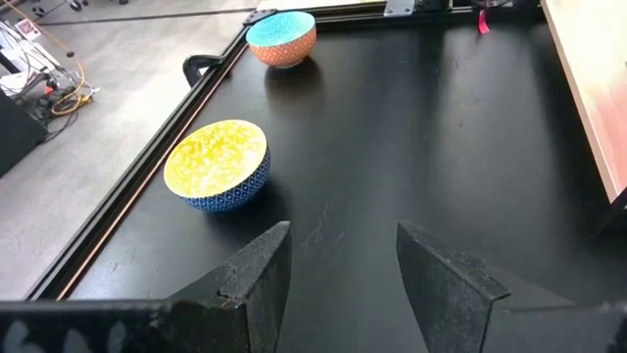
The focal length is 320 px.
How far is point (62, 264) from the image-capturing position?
352 mm

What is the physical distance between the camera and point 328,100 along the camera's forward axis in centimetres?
47.0

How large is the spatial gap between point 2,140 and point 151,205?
2414 mm

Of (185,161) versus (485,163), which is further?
(185,161)

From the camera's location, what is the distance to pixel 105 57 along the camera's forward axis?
9.702ft

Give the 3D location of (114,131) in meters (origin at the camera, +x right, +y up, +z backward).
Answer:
(-1.364, 0.325, -2.124)

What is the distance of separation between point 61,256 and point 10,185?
2.273m

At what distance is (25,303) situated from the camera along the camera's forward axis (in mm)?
35

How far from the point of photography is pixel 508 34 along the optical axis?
1.601 feet

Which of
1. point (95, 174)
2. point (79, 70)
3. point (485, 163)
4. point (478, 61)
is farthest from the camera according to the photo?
point (79, 70)

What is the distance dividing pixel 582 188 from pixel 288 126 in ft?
1.121

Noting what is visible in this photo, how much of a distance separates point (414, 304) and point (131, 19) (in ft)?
14.425

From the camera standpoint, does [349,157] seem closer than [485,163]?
No

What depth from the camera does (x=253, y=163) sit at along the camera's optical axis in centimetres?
39.7

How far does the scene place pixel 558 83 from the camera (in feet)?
1.313

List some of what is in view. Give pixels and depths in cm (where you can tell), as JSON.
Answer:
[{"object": "blue bowl", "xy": [282, 36]}, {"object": "orange-yellow bowl", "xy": [217, 163], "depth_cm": 40.9}]

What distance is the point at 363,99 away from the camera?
45.6 cm

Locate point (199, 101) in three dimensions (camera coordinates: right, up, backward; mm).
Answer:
(-197, 132, -533)
